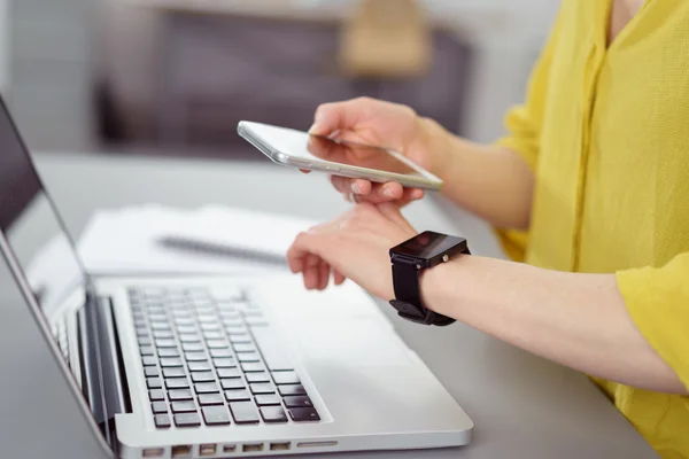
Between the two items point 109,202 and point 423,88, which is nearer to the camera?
point 109,202

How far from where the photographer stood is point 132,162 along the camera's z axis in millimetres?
1389

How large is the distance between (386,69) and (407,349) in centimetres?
325

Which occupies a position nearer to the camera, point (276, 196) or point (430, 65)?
point (276, 196)

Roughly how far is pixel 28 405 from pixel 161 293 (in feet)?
0.76

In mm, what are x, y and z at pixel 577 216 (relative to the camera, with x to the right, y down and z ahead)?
(223, -13, 844)

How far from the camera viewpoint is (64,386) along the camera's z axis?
64 cm

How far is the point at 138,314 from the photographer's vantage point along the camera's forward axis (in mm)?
759

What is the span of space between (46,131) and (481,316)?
3560mm

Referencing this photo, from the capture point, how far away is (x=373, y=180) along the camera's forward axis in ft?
2.37

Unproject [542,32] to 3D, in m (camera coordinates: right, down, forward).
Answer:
(0.97, -0.96, 4.30)

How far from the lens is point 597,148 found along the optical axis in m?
0.81

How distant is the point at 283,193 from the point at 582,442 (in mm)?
743

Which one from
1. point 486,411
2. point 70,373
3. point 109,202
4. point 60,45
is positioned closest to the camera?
point 70,373

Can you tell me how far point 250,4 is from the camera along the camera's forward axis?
12.7 ft

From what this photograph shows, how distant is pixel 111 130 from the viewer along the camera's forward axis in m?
4.02

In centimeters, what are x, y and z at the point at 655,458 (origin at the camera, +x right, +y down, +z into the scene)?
(22, 16, 62)

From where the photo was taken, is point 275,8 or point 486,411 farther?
point 275,8

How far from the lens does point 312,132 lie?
83 cm

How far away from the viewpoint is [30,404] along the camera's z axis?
0.61m

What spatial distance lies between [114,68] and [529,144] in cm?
320

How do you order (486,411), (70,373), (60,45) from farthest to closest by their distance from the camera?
(60,45), (486,411), (70,373)

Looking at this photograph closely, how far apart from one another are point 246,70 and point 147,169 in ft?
8.65
